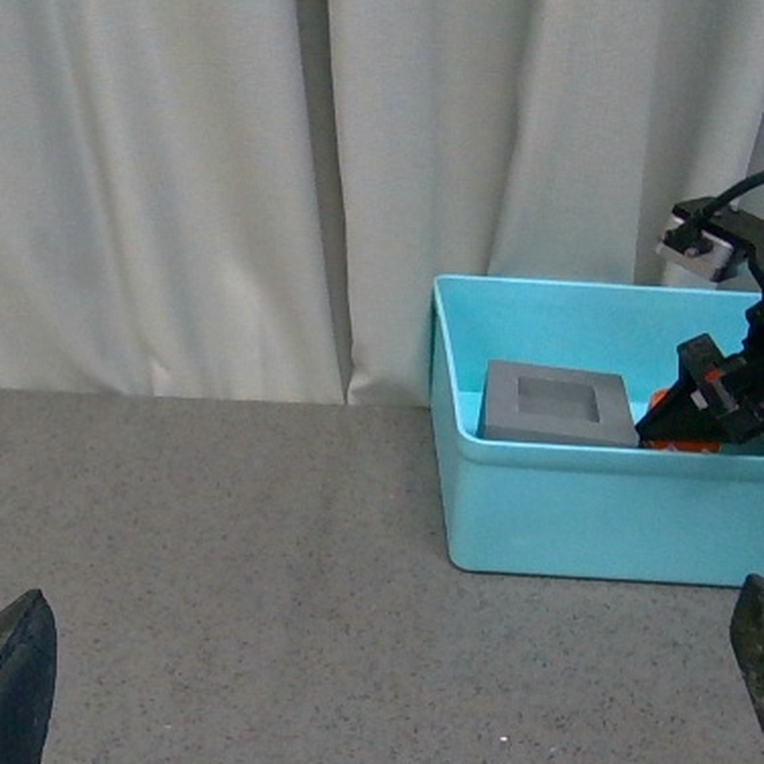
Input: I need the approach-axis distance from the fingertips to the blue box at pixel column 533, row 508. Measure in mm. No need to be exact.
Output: 313
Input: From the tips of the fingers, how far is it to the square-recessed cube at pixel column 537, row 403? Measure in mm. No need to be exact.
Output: 445
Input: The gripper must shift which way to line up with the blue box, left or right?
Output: right
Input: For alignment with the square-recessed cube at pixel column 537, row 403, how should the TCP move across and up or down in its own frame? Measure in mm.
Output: 139 to the right and 161 down
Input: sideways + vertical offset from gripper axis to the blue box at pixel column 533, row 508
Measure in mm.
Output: 121 to the right and 191 down
